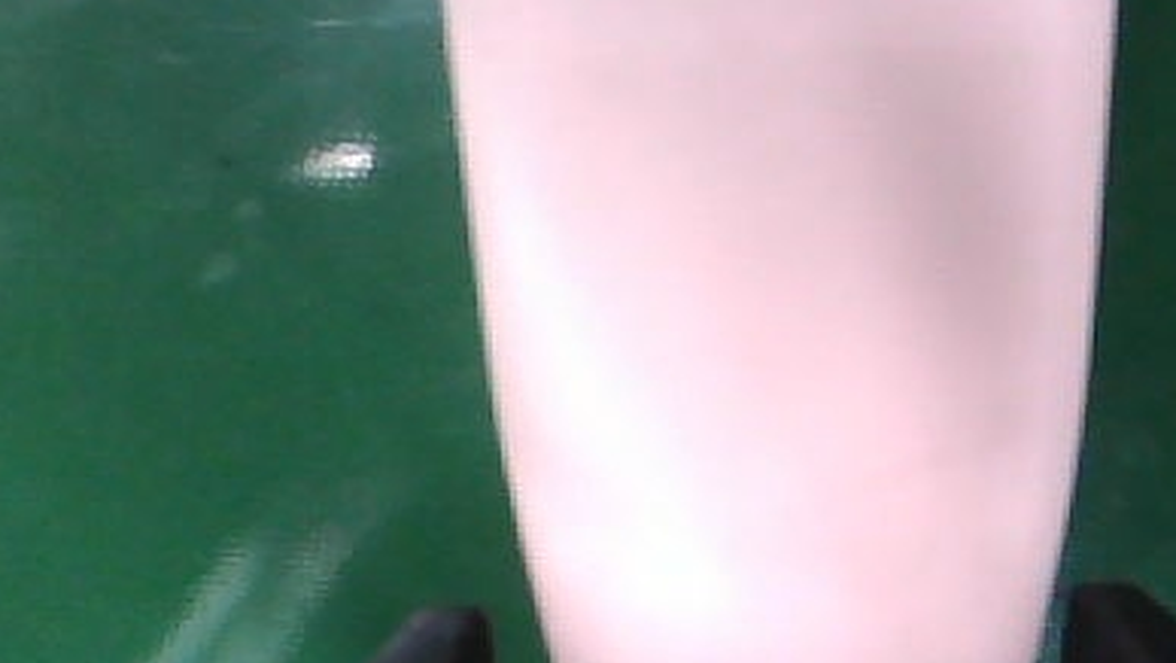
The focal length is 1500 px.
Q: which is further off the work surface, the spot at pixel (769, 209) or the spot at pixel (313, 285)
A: The spot at pixel (769, 209).
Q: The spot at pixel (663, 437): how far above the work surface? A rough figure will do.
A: 5 cm.
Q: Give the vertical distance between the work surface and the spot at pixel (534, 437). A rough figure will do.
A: 4 cm.
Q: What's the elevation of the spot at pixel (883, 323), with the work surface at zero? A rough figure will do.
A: 5 cm.
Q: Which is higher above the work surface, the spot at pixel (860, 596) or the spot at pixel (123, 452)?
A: The spot at pixel (860, 596).
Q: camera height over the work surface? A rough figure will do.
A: 14 cm.
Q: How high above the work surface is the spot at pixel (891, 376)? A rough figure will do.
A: 5 cm.
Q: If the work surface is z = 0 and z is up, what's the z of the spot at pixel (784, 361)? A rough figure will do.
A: 5 cm.
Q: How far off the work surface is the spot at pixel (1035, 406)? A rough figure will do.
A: 4 cm.
